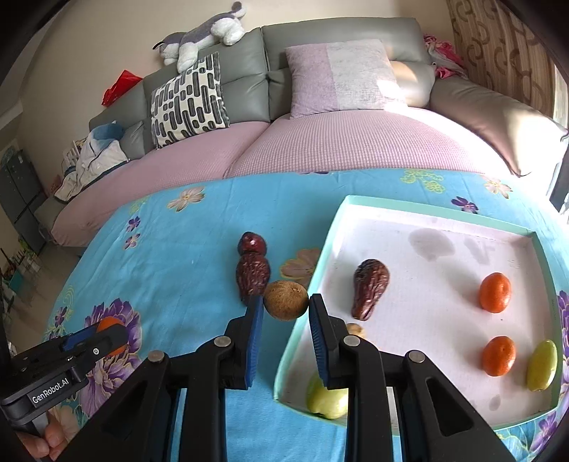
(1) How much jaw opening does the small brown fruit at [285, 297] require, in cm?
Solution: 2.5 centimeters
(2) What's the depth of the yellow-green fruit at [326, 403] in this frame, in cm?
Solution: 11.0 centimeters
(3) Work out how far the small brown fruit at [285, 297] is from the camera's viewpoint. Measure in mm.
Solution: 115 millimeters
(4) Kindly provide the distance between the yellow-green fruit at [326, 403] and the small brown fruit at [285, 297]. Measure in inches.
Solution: 3.1 inches
